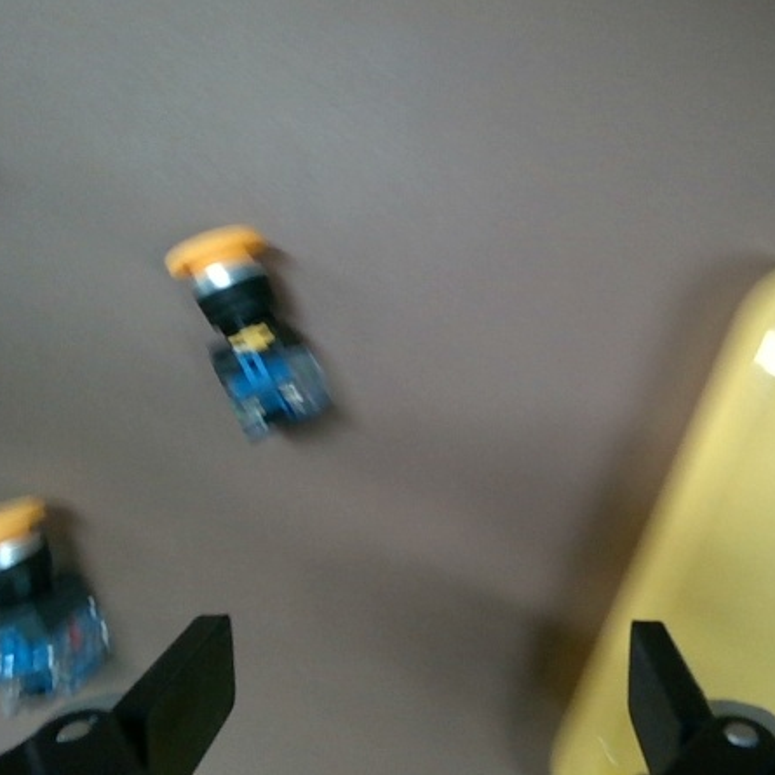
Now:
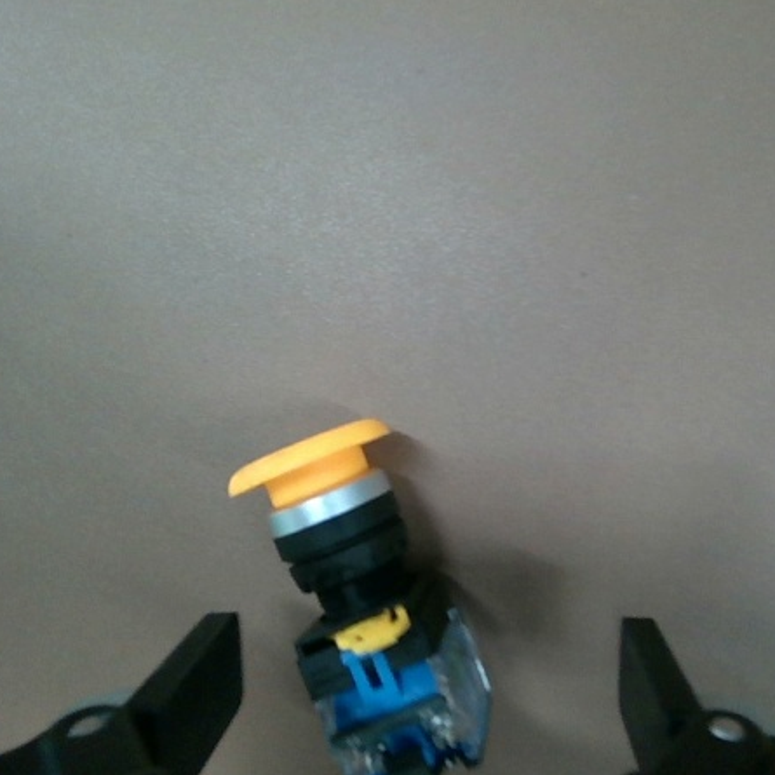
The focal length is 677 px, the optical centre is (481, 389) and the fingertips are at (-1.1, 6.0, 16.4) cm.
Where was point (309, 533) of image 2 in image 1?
[216, 296]
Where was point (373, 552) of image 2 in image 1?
[253, 307]
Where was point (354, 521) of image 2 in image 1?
[243, 290]
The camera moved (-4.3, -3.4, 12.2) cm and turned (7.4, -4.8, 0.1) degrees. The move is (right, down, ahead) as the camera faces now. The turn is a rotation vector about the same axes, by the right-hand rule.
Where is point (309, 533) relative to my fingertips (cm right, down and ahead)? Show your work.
Match in image 1: (216, 296)
Lens distortion: small
Without the rotation = (216, 296) rotated by (-7.4, 4.8, -0.1) degrees = (282, 386)
Disparity in y = 386 - 533 = -147 px
Pixels from centre = 386 - 389 = -3 px
Depth = (focal length · move down - pixels from centre · move ahead) / disparity = (677 · (-3.4) - (-3) · 12.2) / (-147) = (-2301.8 - (-36.6)) / (-147) = -2265.2 / (-147) = 15.4 cm
Right of the camera = (x - centre x) · depth / focal length = (309 - 481) · 15.4 / 677 = -3.9 cm
Down from the camera = (y - centre y) · depth / focal length = (533 - 389) · 15.4 / 677 = 3.3 cm
Offset = (right, down, depth) - fingertips = (-3.9, 3.3, 15.4) - (-1.1, 6.0, 16.4) = (-2.8, -2.7, -1.0) cm
Between the fingers? no
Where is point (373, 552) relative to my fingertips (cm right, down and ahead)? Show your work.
Match in image 1: (253, 307)
Lens distortion: small
Without the rotation = (253, 307) rotated by (-7.4, 4.8, -0.1) degrees = (316, 396)
Disparity in y = 396 - 552 = -156 px
Pixels from centre = 396 - 389 = 7 px
Depth = (focal length · move down - pixels from centre · move ahead) / disparity = (677 · (-3.4) - 7 · 12.2) / (-156) = (-2301.8 - 85.4) / (-156) = -2387.2 / (-156) = 15.3 cm
Right of the camera = (x - centre x) · depth / focal length = (373 - 481) · 15.3 / 677 = -2.4 cm
Down from the camera = (y - centre y) · depth / focal length = (552 - 389) · 15.3 / 677 = 3.7 cm
Offset = (right, down, depth) - fingertips = (-2.4, 3.7, 15.3) - (-1.1, 6.0, 16.4) = (-1.3, -2.3, -1.1) cm
Between the fingers? no
